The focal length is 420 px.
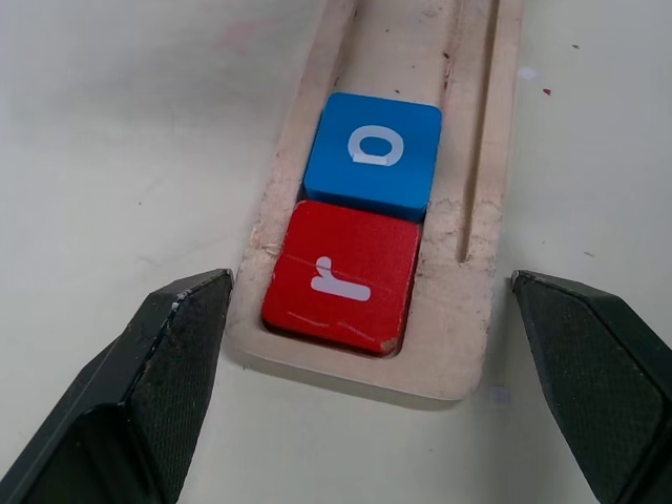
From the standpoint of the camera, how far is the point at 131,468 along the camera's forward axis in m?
0.06

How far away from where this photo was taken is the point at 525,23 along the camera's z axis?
128mm

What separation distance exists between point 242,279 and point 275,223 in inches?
0.65

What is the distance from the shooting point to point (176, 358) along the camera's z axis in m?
0.07

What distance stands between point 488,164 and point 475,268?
0.03 metres

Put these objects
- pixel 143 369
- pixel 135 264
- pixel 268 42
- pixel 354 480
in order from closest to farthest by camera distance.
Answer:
1. pixel 143 369
2. pixel 354 480
3. pixel 135 264
4. pixel 268 42

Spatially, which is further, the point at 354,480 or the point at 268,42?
the point at 268,42

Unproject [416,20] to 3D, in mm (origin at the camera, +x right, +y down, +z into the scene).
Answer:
(25, -73, 129)

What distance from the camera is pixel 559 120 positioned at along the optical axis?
0.380ft

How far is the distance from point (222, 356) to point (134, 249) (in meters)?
0.04

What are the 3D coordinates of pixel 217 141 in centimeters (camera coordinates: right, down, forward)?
(-3.4, -3.3, 12.0)

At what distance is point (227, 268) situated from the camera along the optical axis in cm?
10.3

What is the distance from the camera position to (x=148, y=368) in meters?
0.06

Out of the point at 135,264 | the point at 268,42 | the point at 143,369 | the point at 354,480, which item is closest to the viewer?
the point at 143,369

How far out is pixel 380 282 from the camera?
0.309ft

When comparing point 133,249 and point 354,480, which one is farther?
point 133,249

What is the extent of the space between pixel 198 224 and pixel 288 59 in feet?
0.20

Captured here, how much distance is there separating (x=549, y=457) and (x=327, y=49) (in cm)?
12.2

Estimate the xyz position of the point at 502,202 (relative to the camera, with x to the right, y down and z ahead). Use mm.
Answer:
(42, -13, 105)

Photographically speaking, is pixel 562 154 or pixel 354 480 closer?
pixel 354 480

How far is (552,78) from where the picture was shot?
0.12m

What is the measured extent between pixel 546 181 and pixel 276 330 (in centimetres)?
8.0

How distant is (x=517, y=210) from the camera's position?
106mm
